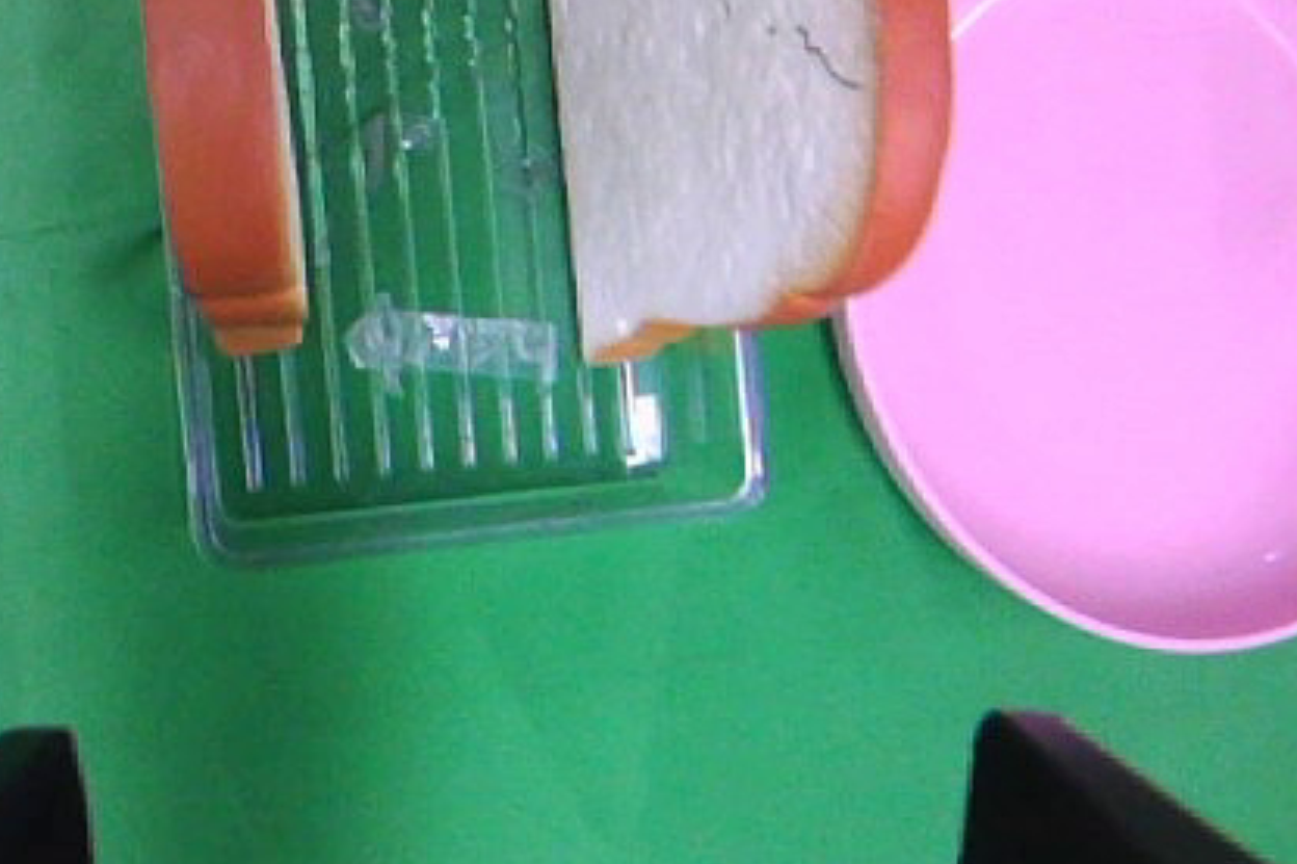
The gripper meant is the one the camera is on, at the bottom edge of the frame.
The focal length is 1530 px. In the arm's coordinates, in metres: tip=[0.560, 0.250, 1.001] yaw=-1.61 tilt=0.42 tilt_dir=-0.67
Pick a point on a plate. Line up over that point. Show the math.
Plate: pixel (1173, 369)
Where the gripper would land: (222, 525)
Gap right in the picture ~ 0.272 m
Gap up in the picture ~ 0.042 m
Picture right, in the arm's axes = (cos(yaw), sin(yaw)) = (cos(-1.61), sin(-1.61)) = (-0.039, -0.999)
Picture up, in the arm's axes = (-sin(yaw), cos(yaw)) = (0.999, -0.039)
Move = gap right * picture right + gap up * picture up = 0.272 * (-0.039, -0.999) + 0.042 * (0.999, -0.039) = (0.031, -0.273) m
Goal = tip + move = (0.560, 0.250) + (0.031, -0.273) = (0.591, -0.023) m
Distance to move = sqrt(0.031**2 + (-0.273)**2) = 0.275 m
Already lined up (within 0.02 m)? 0.275 >= 0.02, so no
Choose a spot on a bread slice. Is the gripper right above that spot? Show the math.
Bread slice: pixel (746, 7)
Where the gripper would land: (222, 525)
Gap right in the picture ~ 0.096 m
Gap up in the picture ~ 0.111 m
Picture right, in the arm's axes = (cos(yaw), sin(yaw)) = (cos(-1.61), sin(-1.61)) = (-0.039, -0.999)
Picture up, in the arm's axes = (-sin(yaw), cos(yaw)) = (0.999, -0.039)
Move = gap right * picture right + gap up * picture up = 0.096 * (-0.039, -0.999) + 0.111 * (0.999, -0.039) = (0.107, -0.100) m
Goal = tip + move = (0.560, 0.250) + (0.107, -0.100) = (0.667, 0.150) m
Distance to move = sqrt(0.107**2 + (-0.100)**2) = 0.146 m
Lined up (within 0.02 m)? 0.146 >= 0.02, so no
